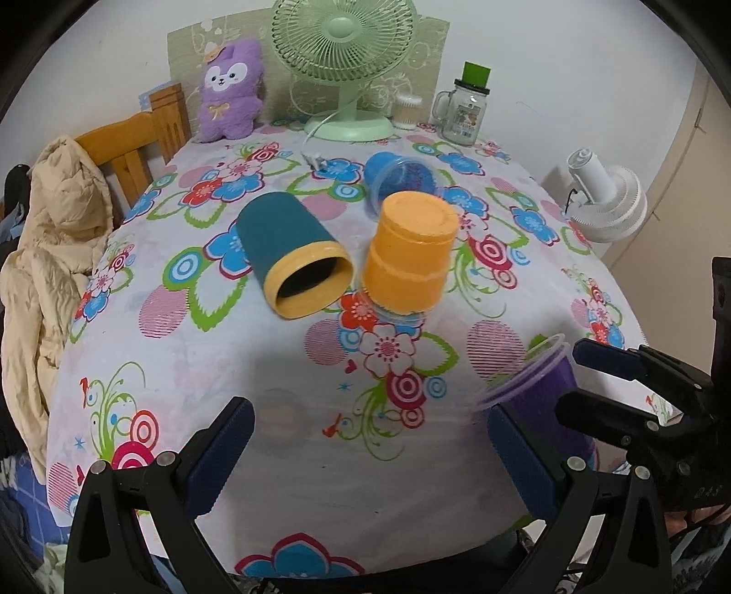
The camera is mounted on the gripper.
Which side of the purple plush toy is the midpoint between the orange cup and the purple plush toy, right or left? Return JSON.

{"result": "right"}

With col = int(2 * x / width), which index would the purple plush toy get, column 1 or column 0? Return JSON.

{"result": "column 0"}

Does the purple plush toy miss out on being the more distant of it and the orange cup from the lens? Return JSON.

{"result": "no"}

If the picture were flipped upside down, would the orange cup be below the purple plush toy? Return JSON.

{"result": "no"}

